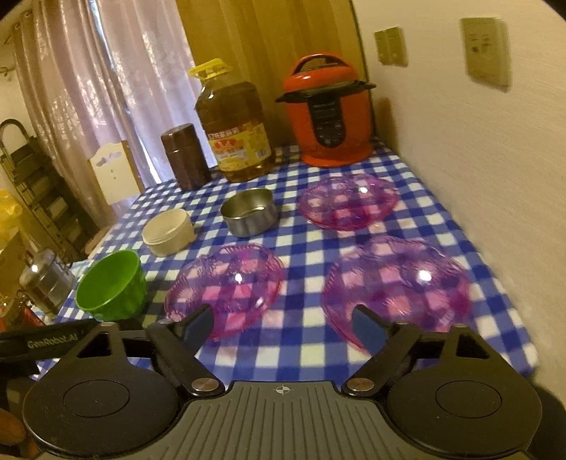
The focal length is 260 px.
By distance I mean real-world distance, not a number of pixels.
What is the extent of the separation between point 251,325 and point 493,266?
0.36 metres

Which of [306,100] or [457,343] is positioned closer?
[457,343]

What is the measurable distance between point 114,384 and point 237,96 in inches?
26.62

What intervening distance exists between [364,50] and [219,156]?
1.794 ft

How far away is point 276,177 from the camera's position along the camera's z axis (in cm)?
69.1

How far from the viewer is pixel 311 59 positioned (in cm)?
56.1

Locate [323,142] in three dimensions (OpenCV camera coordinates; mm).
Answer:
(100, -246, 600)

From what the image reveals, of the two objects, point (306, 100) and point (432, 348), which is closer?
point (432, 348)

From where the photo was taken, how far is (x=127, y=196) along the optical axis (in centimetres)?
154.0

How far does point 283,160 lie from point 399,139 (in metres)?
0.34

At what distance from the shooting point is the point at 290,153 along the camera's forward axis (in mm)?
795

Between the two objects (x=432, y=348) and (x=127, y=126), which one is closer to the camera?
(x=432, y=348)

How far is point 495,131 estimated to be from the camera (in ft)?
0.76

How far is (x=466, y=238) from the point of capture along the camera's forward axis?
1.160ft

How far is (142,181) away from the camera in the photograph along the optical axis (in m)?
1.58

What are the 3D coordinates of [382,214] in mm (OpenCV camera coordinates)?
(172, -52, 432)

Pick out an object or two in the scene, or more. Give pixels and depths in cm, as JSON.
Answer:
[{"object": "brown canister", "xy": [186, 161], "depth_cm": 73.2}, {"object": "red pressure cooker", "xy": [328, 113], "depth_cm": 54.8}, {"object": "curtain", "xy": [117, 71], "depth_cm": 123.9}, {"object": "large oil bottle", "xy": [233, 124], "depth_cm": 61.2}]

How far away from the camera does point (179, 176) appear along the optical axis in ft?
2.51
